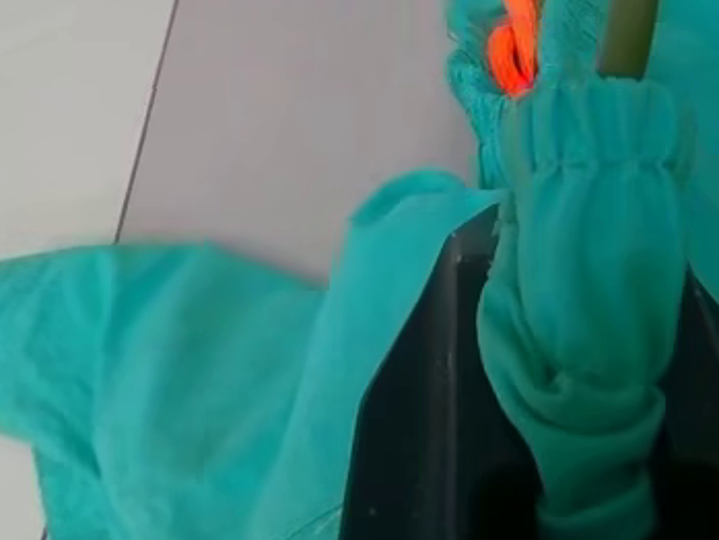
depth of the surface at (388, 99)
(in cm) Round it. About 28 centimeters.
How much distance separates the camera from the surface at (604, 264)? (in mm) Roughly 60 millimeters from the viewpoint.
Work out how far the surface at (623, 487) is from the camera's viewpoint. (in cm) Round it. Approximately 6 centimeters.
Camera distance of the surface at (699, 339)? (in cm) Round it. Looks like 6 centimeters.
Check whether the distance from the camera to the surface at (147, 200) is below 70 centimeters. Yes
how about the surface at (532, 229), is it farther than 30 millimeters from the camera Yes
